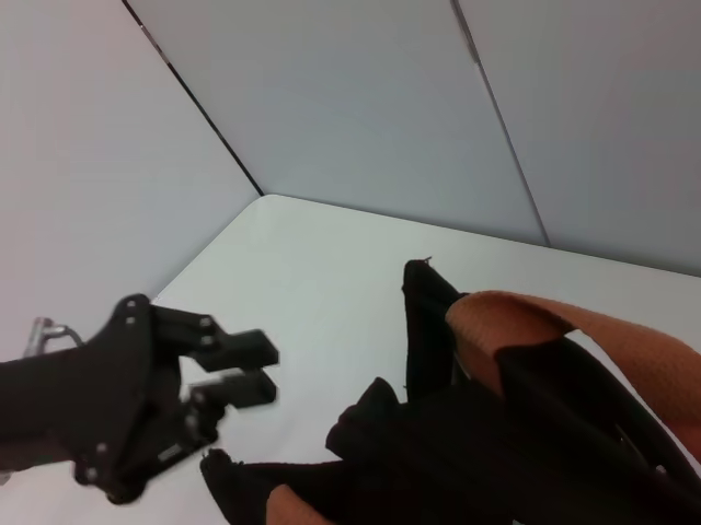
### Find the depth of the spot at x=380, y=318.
about 54.9 centimetres

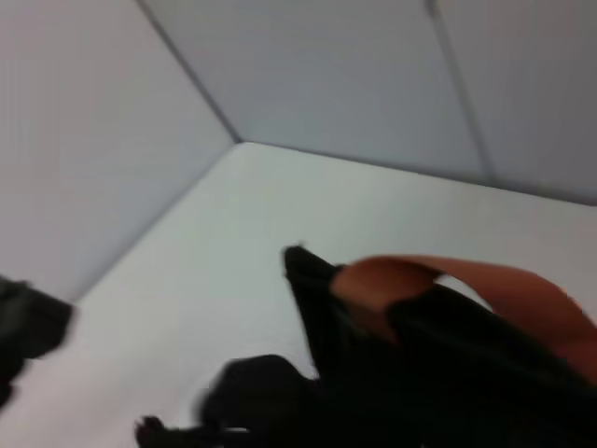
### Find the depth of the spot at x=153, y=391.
about 52.4 centimetres

